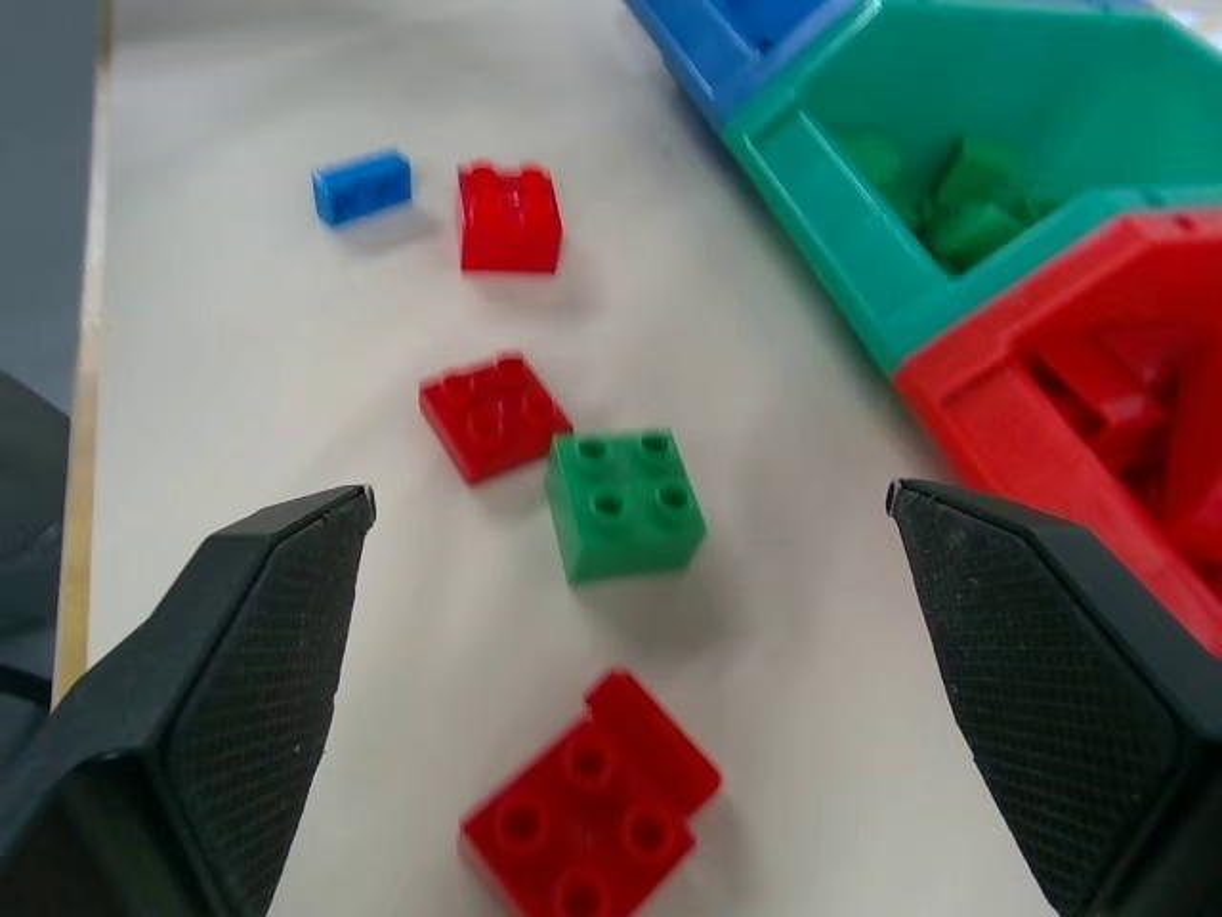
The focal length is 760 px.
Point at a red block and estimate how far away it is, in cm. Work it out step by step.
Pixel: (583, 835)
Endpoints: (538, 759), (662, 881)
Size in the image = √((662 − 538)² + (881 − 759)²) = 174 px
True size ≈ 3.0 cm
Depth = focal length × true size / size in the image = 760 × 3.0 / 174 = 13.1 cm
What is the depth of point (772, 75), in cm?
26.4
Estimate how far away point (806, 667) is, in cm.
17.9
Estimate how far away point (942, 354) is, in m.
0.207
